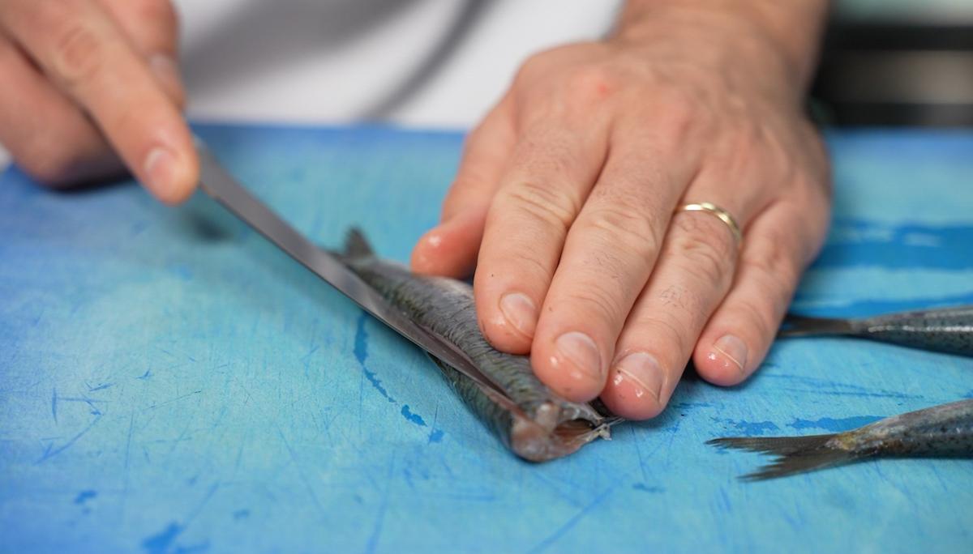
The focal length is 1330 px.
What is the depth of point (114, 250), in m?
0.426
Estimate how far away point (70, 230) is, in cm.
44.0
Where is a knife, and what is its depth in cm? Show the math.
Position in the image: (327, 263)
Edges: (195, 141), (502, 392)
Apparent size = √((502 - 195)² + (392 - 141)²) = 397 px
Physical size ≈ 11.5 cm
Distance from the camera = focal length · physical size / apparent size = 1330 · 11.5 / 397 = 38.5 cm
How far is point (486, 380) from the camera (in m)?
0.326
